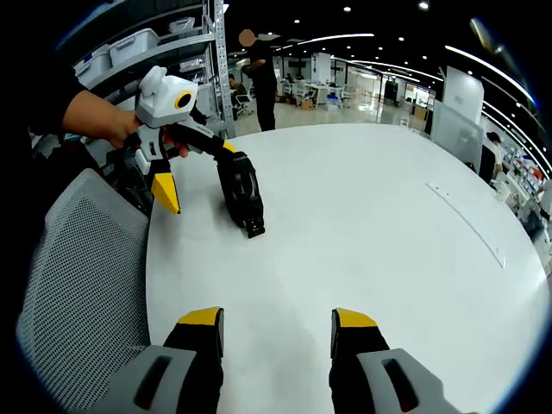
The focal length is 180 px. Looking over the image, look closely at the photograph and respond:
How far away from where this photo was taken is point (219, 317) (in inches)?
3.51

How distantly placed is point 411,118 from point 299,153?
18.577 ft

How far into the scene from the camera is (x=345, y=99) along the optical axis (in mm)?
4019

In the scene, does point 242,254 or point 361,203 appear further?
point 361,203

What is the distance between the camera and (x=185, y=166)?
16.54 inches

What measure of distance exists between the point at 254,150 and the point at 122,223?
0.353 metres

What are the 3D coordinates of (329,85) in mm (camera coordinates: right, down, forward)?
(1356, -3544, 3749)

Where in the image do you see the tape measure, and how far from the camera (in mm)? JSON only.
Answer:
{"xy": [242, 194], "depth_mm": 233}

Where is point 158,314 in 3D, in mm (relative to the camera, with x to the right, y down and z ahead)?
(-141, 112, 160)

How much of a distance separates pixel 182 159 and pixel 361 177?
0.471 metres

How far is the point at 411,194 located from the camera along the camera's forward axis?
30.4cm

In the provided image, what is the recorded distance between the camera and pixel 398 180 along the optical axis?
33.9 cm

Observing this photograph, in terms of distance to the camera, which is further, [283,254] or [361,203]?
[361,203]

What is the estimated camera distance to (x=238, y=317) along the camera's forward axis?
166 millimetres

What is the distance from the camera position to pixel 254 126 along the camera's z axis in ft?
9.708

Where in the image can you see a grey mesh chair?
(78, 285)

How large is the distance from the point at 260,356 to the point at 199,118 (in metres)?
1.060

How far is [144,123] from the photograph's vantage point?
0.166m

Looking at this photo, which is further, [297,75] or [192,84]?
[297,75]
